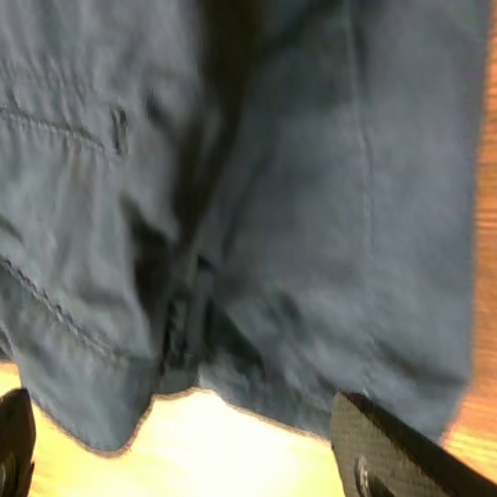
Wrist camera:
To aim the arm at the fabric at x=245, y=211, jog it 1.6 cm to the right and 2.3 cm up.
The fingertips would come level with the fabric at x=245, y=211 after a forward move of 6.1 cm.
